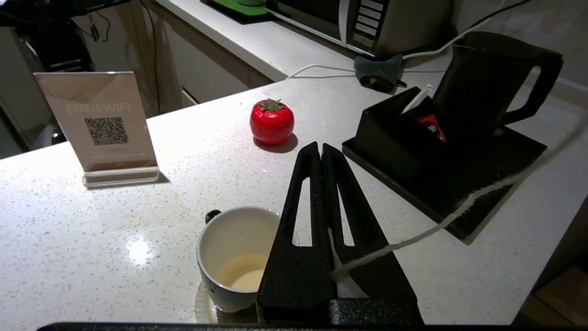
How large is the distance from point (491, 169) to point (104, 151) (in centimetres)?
62.3

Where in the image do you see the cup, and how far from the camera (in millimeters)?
(232, 257), 324 millimeters

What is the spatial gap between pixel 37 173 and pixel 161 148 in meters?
0.169

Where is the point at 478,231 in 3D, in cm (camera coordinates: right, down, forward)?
(26.8, 9.5, 43.5)

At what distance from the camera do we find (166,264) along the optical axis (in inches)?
14.01

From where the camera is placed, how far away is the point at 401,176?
0.462 meters

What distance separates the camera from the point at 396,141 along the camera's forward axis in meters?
0.448

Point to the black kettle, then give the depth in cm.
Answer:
[487,78], 49.3 cm

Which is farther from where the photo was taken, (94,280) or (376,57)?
(376,57)

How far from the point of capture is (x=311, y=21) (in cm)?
91.0

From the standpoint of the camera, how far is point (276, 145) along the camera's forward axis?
53.5 cm

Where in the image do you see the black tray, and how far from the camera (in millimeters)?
(481,168), 527 millimeters

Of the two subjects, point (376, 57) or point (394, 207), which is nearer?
point (394, 207)

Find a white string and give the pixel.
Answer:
(447,221)

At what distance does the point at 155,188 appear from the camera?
1.425ft

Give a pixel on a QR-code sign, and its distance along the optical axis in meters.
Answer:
(104, 122), 0.389 meters

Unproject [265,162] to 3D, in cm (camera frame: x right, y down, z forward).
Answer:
(-4.9, -0.7, 50.1)

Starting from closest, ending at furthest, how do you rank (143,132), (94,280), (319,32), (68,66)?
(94,280) < (143,132) < (319,32) < (68,66)

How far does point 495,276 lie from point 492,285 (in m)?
0.016

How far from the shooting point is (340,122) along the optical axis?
61.2 centimetres

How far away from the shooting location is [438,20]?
2.995 ft

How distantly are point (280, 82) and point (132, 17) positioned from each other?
1.331m
